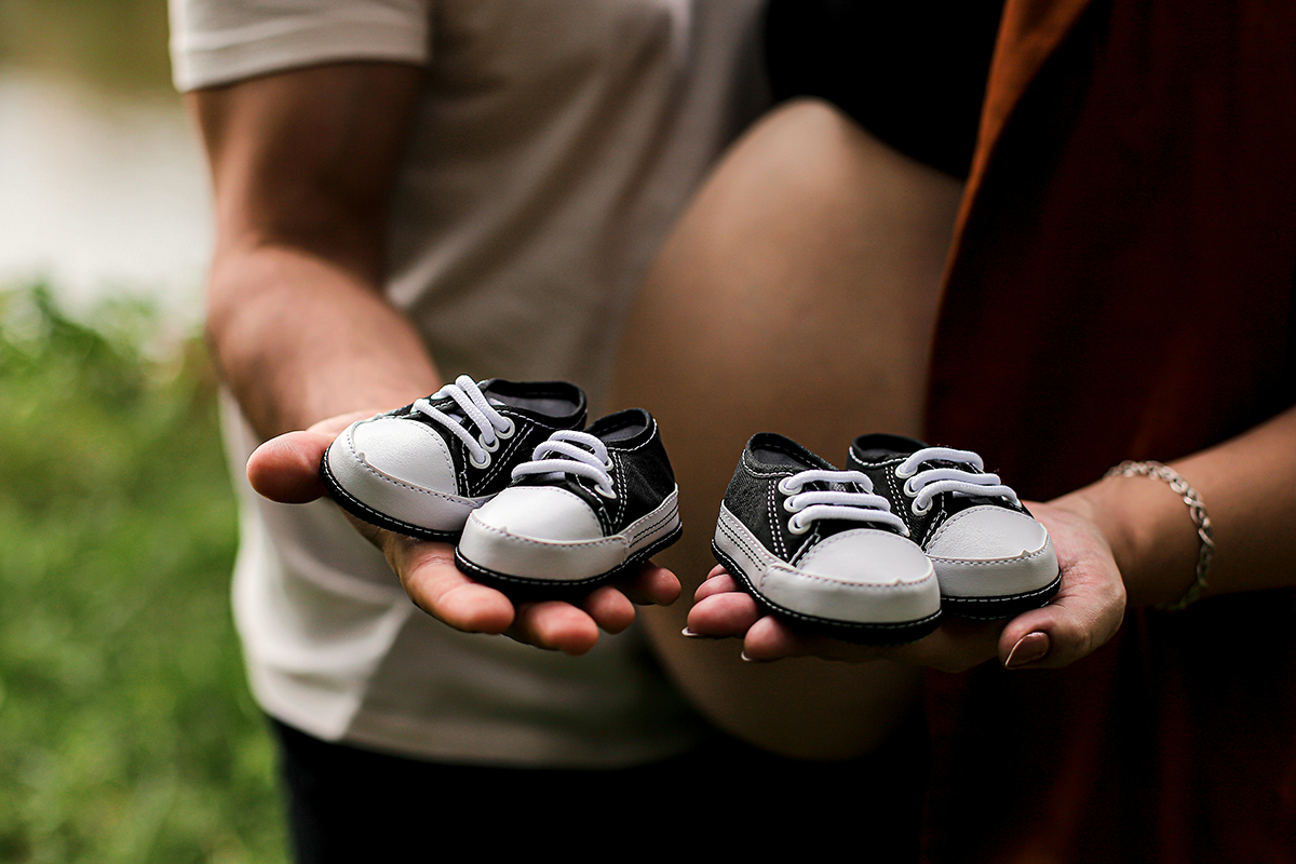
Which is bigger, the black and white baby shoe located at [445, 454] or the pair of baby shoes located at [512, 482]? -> the pair of baby shoes
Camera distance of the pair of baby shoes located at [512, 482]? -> 51.0cm
